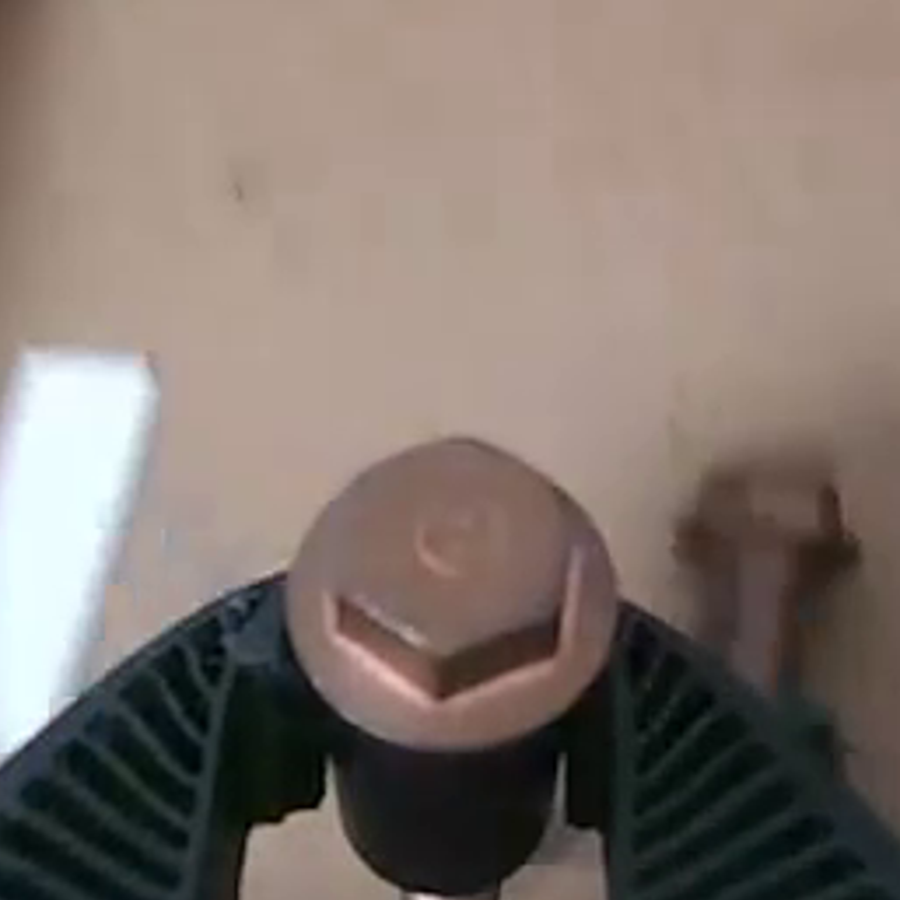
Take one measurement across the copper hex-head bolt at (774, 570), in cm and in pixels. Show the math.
True span ≈ 1.8 cm
Edge pixels: (704, 595), (857, 542)
Apparent span = sqrt((857 - 704)^2 + (595 - 542)^2) = 162 px
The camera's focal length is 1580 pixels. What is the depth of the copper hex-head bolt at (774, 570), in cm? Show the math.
Distance = focal length * true span / apparent span = 1580 * 1.8 / 162 = 17.6 cm
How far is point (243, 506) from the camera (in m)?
0.201
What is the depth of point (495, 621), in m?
0.107
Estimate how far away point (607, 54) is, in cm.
22.2
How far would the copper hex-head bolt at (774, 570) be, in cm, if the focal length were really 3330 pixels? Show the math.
Distance = focal length * true span / apparent span = 3330 * 1.8 / 162 = 37.0 cm
